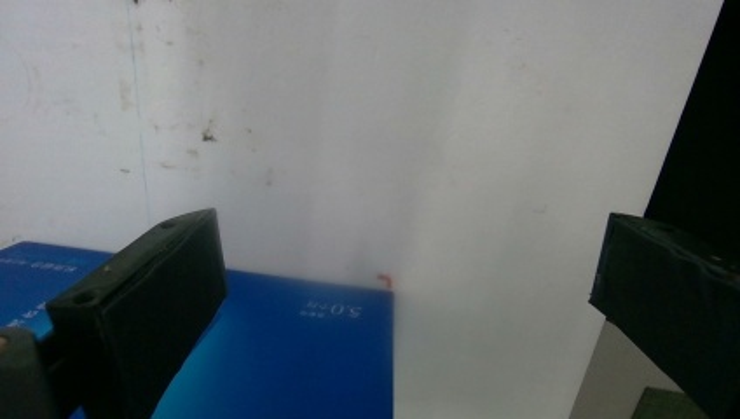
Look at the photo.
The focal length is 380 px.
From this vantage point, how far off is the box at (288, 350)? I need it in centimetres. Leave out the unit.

18.1

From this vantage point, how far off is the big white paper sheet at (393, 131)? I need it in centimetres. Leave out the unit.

20.8

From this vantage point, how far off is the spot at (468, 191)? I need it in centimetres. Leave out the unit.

21.7

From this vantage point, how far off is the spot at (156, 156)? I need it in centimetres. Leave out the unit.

21.9

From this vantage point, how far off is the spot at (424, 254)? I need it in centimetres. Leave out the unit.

23.0

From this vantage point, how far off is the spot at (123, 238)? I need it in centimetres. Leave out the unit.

23.7

